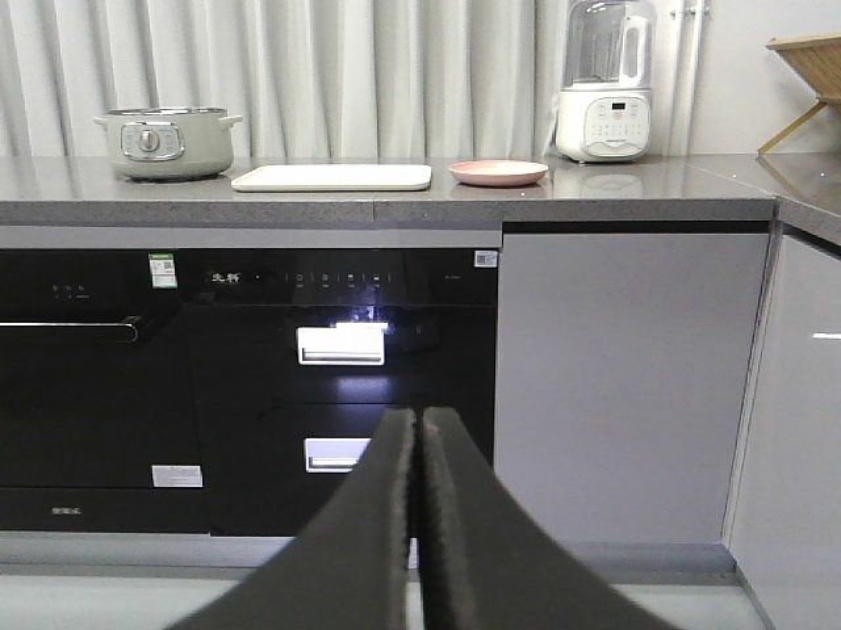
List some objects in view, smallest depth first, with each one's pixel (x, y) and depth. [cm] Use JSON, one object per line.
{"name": "pink plate", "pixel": [500, 173], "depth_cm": 122.0}
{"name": "silver cooking pot", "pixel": [158, 143], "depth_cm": 127.8}
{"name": "white blender", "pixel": [603, 114], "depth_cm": 147.5}

